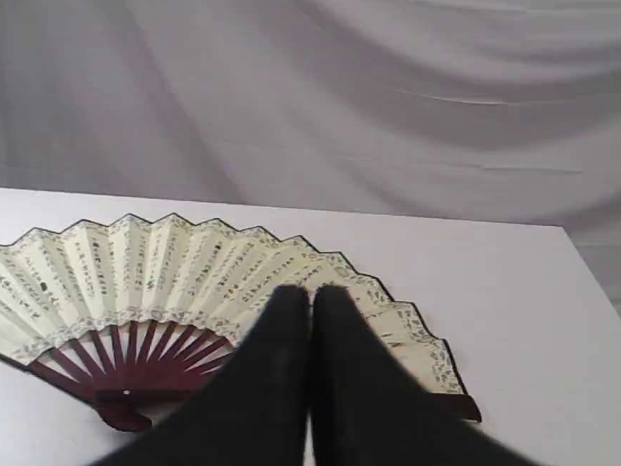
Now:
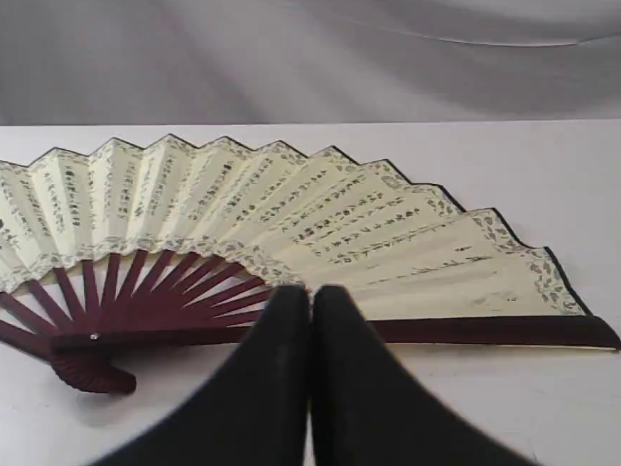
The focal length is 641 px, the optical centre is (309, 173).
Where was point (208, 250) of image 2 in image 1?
[203, 324]
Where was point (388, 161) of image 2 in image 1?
[341, 253]
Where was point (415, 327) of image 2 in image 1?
hidden
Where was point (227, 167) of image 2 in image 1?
[217, 247]
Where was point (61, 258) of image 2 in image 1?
[94, 322]
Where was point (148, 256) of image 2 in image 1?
[158, 325]
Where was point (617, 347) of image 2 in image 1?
[478, 420]
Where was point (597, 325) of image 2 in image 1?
[469, 402]
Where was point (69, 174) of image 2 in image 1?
[95, 245]
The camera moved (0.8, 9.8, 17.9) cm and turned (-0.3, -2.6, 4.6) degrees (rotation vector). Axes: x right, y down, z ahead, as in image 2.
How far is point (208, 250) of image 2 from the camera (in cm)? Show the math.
In image 1: (203, 324)
Lens distortion: small
Corrected for the turn = (203, 324) rotated by (0.3, 2.6, -4.6) degrees = (245, 326)
Parallax in y = 326 − 250 = 76 px
Pixels from centre = 326 − 173 = 153 px
Depth = (focal length × move down − pixels from centre × move ahead) / parallax = (641 × 9.8 − 153 × 17.9) / 76 = (6281.8 − 2738.7) / 76 = 3543.1 / 76 = 46.6 cm
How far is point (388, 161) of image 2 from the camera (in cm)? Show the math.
In image 1: (341, 253)
Lens distortion: small
Corrected for the turn = (341, 253) rotated by (0.3, 2.6, -4.6) degrees = (376, 246)
Parallax in y = 246 − 161 = 85 px
Pixels from centre = 246 − 173 = 73 px
Depth = (focal length × move down − pixels from centre × move ahead) / parallax = (641 × 9.8 − 73 × 17.9) / 85 = (6281.8 − 1306.7) / 85 = 4975.1 / 85 = 58.5 cm
